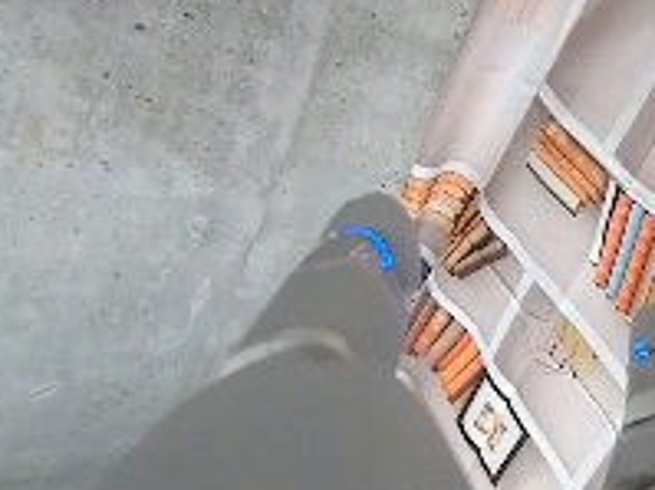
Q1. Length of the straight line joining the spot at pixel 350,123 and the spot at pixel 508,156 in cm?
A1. Around 32.0 cm.

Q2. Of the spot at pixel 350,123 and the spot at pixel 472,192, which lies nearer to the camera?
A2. Looks like the spot at pixel 472,192.

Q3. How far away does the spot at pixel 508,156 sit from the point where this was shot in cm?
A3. Depth: 91.6 cm.

